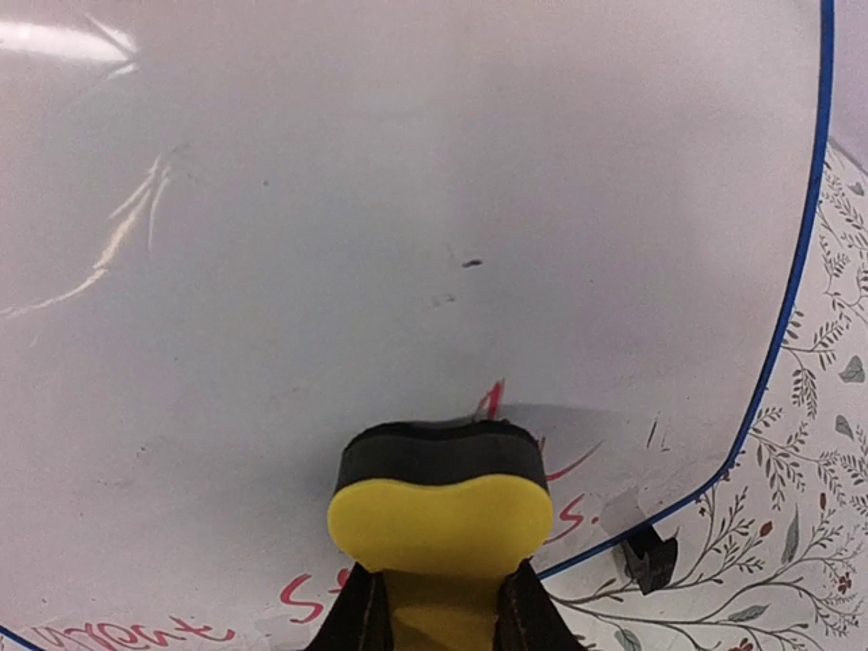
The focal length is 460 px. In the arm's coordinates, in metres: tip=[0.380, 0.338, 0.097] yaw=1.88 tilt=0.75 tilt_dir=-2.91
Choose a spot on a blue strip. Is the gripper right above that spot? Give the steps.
Blue strip: pixel (794, 271)
Where the gripper would land: (442, 560)
Gap right in the picture ≈ 0.101 m
Gap up in the picture ≈ 0.065 m
Picture right, in the arm's axes = (cos(yaw), sin(yaw)) = (cos(1.88), sin(1.88)) = (-0.304, 0.953)
Picture up, in the arm's axes = (-sin(yaw), cos(yaw)) = (-0.953, -0.304)
Move = gap right * picture right + gap up * picture up = 0.101 * (-0.304, 0.953) + 0.065 * (-0.953, -0.304) = (-0.093, 0.076) m
Target = tip + move = (0.380, 0.338) + (-0.093, 0.076) = (0.287, 0.414) m
Length of the move = sqrt((-0.093)^2 + 0.076^2) = 0.120 m
Lined up (within 0.02 m)? 0.120 >= 0.02, so no
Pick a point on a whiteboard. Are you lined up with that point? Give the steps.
Whiteboard: pixel (300, 224)
Where the gripper would land: (442, 560)
Gap right in the picture ≈ -0.022 m
Gap up in the picture ≈ 0.053 m
Picture right, in the arm's axes = (cos(yaw), sin(yaw)) = (cos(1.88), sin(1.88)) = (-0.304, 0.953)
Picture up, in the arm's axes = (-sin(yaw), cos(yaw)) = (-0.953, -0.304)
Move = gap right * picture right + gap up * picture up = -0.022 * (-0.304, 0.953) + 0.053 * (-0.953, -0.304) = (-0.044, -0.037) m
Target = tip + move = (0.380, 0.338) + (-0.044, -0.037) = (0.336, 0.301) m
Length of the move = sqrt((-0.044)^2 + (-0.037)^2) = 0.057 m
Lined up (within 0.02 m)? 0.057 >= 0.02, so no
